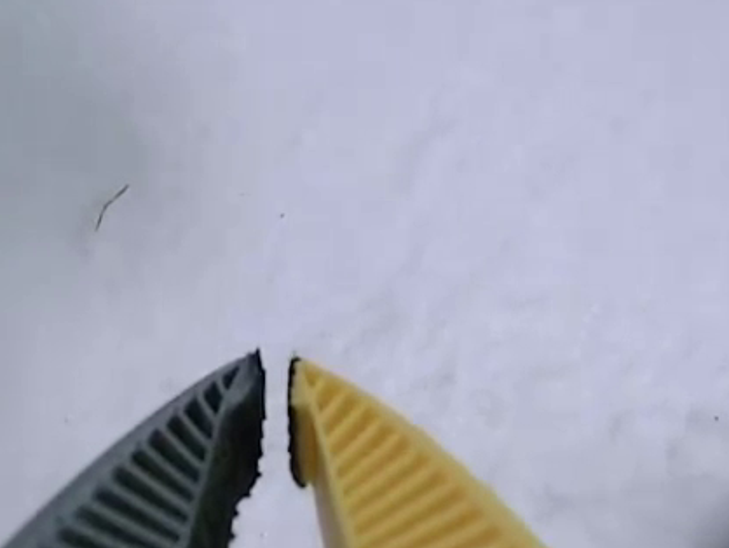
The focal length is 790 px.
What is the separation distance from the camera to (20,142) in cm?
21.5

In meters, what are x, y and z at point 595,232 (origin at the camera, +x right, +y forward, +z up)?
(0.068, 0.235, 0.012)

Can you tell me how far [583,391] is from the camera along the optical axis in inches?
8.86

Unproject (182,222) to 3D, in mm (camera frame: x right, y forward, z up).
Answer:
(-51, 217, 14)

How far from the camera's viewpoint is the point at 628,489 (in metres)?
0.221

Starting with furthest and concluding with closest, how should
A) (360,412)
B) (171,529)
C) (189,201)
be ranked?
1. (189,201)
2. (360,412)
3. (171,529)

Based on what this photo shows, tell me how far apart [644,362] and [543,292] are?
35 mm

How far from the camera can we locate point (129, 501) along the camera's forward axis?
0.094 m

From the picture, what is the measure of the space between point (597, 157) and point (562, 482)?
96 mm

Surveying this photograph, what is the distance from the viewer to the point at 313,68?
0.763 feet

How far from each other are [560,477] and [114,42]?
176 millimetres

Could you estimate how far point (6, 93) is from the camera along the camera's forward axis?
0.217 m

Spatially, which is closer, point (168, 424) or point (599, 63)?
point (168, 424)

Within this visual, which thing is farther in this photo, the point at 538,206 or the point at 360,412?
the point at 538,206

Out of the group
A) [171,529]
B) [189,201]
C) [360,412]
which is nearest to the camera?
[171,529]

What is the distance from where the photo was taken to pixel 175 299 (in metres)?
0.212

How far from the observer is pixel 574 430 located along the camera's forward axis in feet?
0.729

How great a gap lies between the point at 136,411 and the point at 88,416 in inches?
0.48

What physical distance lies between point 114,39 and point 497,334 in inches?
5.48

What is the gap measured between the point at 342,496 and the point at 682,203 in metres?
0.177

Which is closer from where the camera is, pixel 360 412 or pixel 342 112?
pixel 360 412

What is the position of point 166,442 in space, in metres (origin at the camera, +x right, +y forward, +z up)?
(-0.027, 0.106, -0.023)

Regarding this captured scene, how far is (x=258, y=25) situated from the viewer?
23.3 centimetres
